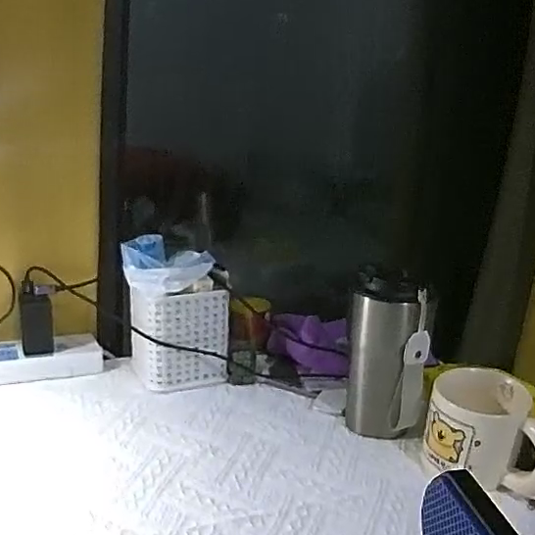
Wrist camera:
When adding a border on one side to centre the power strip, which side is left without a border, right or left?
Right

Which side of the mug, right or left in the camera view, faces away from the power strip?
Right

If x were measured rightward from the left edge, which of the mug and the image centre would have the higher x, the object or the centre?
The object

